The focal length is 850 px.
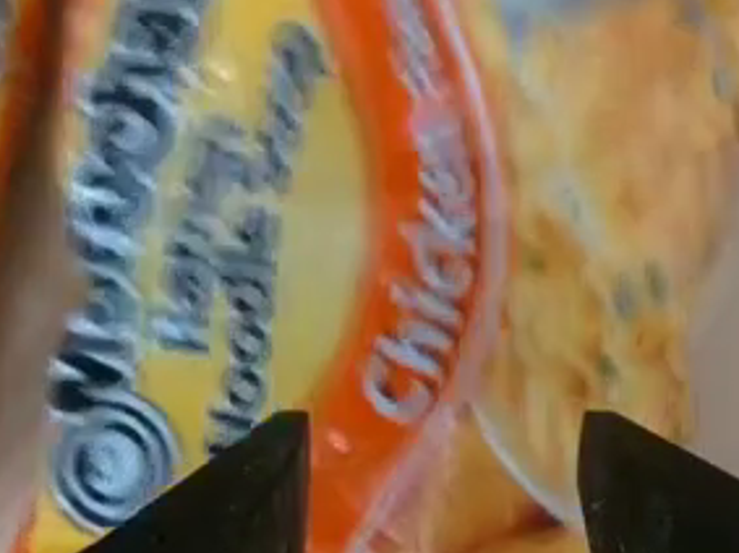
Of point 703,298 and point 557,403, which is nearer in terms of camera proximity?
point 557,403

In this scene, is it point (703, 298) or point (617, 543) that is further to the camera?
point (703, 298)

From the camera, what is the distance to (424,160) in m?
0.13

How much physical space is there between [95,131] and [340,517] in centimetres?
7.2

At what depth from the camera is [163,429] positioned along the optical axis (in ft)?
0.43

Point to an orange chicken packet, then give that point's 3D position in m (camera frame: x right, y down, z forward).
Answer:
[382, 233], at (0.002, -0.006, 0.126)

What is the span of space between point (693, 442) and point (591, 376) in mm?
58

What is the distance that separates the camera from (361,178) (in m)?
0.13

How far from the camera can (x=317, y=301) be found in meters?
0.13

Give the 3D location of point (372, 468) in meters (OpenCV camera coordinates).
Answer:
(0.000, 0.029, 0.127)

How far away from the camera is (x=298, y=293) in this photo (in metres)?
0.13

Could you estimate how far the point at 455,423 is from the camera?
0.410 ft

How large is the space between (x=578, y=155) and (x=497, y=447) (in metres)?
0.04

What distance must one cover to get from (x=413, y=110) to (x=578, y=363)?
4.5 centimetres

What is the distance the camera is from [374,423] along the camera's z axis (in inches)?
4.97

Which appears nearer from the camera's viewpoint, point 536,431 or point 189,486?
point 189,486

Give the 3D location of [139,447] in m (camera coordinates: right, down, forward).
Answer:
(-0.036, 0.027, 0.132)

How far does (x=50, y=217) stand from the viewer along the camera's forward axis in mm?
159
